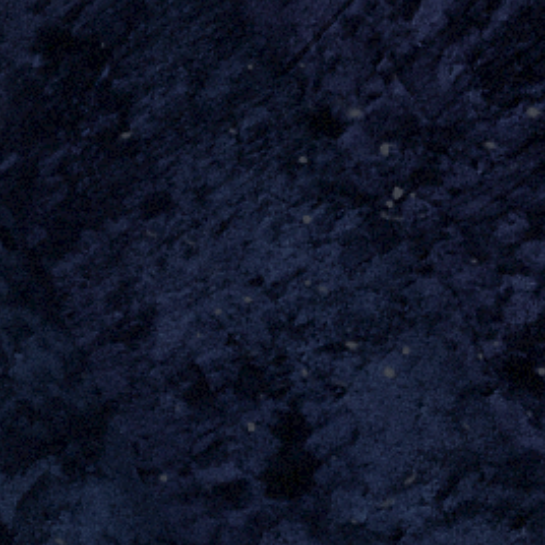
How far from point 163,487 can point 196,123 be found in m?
2.10

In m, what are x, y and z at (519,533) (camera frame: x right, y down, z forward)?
(1.14, 1.18, 3.50)

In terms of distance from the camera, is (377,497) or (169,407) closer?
(377,497)

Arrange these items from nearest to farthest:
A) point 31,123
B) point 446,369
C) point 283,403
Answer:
1. point 446,369
2. point 283,403
3. point 31,123

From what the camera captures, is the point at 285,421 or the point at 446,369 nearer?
the point at 446,369

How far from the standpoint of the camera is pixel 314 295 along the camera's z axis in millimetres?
3651

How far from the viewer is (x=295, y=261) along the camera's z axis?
3660 millimetres

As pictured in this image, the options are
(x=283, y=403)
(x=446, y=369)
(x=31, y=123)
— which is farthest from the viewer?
(x=31, y=123)

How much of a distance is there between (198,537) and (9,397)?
1369 mm

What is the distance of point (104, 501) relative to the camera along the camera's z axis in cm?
361

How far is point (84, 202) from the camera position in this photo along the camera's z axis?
398cm

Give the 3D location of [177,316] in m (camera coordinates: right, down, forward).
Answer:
(-0.57, 0.23, 3.87)

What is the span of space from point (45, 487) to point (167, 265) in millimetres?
1301

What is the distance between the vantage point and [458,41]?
108 inches

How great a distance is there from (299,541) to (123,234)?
192 cm

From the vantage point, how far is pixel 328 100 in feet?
11.3

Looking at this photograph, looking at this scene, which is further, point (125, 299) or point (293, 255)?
point (125, 299)

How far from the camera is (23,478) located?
3.16 metres

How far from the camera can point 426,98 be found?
3001 mm

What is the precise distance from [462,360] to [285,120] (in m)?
1.53

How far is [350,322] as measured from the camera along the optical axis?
3612mm

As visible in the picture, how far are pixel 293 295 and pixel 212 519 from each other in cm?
133

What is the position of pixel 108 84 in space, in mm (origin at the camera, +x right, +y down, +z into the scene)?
(-1033, -1182, 3865)
